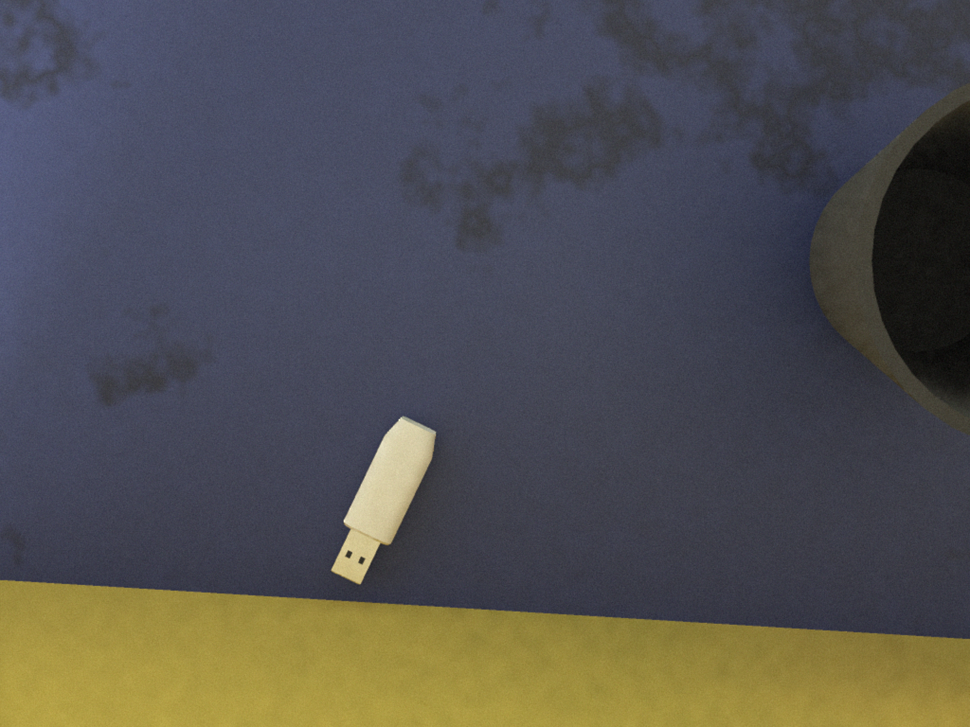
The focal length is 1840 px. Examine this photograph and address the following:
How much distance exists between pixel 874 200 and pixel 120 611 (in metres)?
0.20

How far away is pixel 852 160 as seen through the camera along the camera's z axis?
45.8 centimetres

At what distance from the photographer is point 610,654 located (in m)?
0.42

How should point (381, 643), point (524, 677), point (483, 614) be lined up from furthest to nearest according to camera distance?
1. point (483, 614)
2. point (381, 643)
3. point (524, 677)

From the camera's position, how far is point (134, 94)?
45.8 centimetres

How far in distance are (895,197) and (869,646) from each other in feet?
0.36

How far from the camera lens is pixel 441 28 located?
45.7 cm

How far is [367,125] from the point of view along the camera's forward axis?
458 mm

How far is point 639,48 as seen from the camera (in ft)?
1.50

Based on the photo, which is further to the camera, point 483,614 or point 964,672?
point 483,614

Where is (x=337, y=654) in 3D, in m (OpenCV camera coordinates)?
(-0.032, 0.064, 0.401)

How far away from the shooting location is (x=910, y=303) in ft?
1.50

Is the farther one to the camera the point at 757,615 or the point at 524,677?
the point at 757,615

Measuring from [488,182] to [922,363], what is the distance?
0.377 feet

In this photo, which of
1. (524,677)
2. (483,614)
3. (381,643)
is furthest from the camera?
(483,614)

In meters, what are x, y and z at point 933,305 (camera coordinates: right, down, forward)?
(0.111, -0.014, 0.456)

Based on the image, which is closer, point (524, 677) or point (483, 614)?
point (524, 677)

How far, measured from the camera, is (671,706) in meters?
0.37

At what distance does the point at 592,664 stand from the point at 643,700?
0.108ft

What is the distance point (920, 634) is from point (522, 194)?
0.15 metres

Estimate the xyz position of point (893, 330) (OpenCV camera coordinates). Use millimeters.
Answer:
(102, -8, 456)

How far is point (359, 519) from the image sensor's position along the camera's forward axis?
0.45 m

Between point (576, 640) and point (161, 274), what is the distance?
0.14 meters
